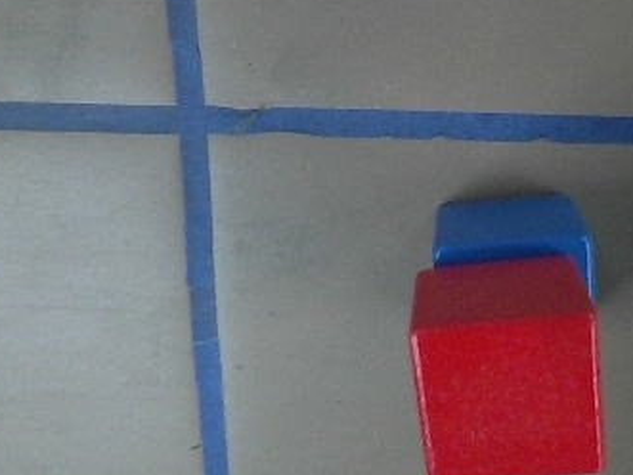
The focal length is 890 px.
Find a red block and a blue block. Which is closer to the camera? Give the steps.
Red block: pixel (502, 330), depth ≈ 23.1 cm
Blue block: pixel (544, 225), depth ≈ 28.4 cm
Comparison: 23.1 < 28.4
Answer: red block
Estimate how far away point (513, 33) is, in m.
0.295
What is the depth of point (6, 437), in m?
0.350
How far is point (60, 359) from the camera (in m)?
0.338
